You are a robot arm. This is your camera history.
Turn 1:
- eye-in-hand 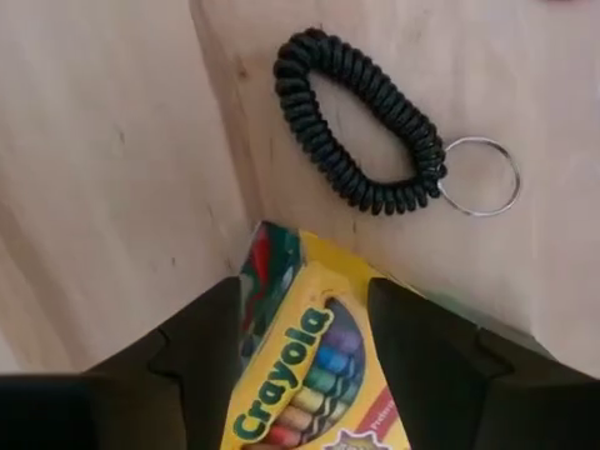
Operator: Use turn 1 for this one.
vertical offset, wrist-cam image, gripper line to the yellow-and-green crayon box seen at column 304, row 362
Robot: down by 1.9 centimetres
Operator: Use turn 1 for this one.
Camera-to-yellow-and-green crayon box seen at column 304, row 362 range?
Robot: ~11.3 centimetres
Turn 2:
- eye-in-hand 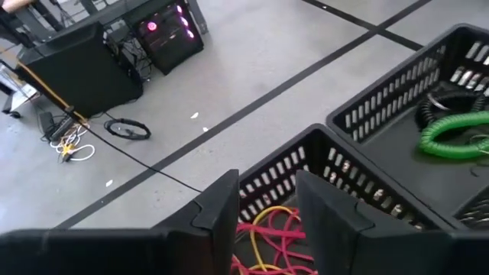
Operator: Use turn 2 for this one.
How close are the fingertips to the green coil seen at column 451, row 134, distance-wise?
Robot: ~19.0 centimetres
